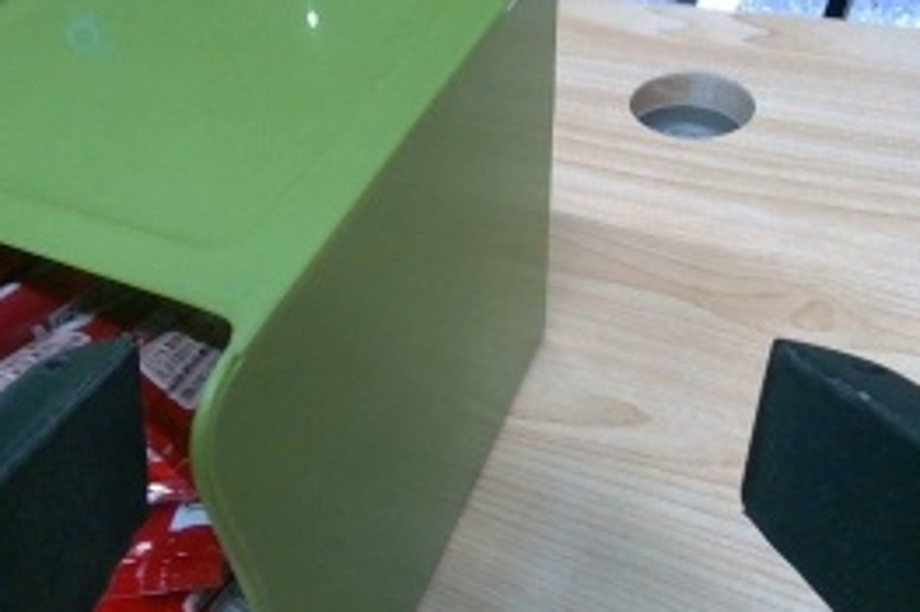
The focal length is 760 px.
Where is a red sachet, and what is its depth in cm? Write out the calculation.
Pixel: (173, 561)
Edge pixels: (160, 505), (169, 588)
Apparent size = √((169 − 160)² + (588 − 505)²) = 83 px
True size ≈ 1.4 cm
Distance = focal length × true size / apparent size = 760 × 1.4 / 83 = 12.8 cm
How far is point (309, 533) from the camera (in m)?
0.12
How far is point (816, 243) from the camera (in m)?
0.26
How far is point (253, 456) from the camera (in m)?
0.10
